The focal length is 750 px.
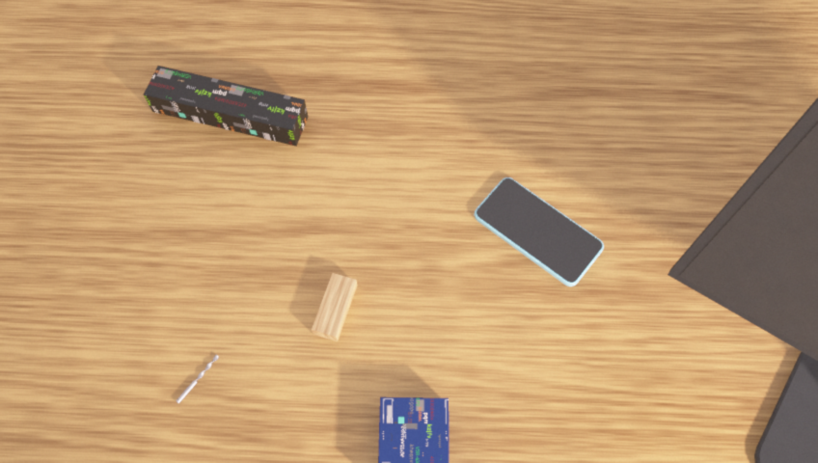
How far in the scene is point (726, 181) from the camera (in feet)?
2.974

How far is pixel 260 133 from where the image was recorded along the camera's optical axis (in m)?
0.920

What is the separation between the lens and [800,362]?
0.804m

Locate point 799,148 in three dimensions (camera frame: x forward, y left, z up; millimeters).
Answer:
(493, -257, 55)

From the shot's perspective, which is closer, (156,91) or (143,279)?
(143,279)

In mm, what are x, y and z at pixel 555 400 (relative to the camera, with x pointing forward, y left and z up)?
(796, -155, -180)

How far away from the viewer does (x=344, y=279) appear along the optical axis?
83.3 centimetres

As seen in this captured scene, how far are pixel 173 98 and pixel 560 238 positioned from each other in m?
0.493

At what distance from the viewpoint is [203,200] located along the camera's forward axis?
89.5 centimetres

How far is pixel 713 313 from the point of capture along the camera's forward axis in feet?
2.746

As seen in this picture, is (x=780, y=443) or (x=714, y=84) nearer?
(x=780, y=443)

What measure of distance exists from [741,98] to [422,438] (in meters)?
0.594

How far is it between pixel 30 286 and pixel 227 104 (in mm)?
306

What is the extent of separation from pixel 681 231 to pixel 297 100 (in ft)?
1.581

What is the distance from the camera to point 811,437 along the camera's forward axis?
0.771 metres

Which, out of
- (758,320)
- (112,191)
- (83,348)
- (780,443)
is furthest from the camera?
(112,191)

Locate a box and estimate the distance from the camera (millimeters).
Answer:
(227, 105), 904 millimeters

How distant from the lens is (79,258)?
0.863m
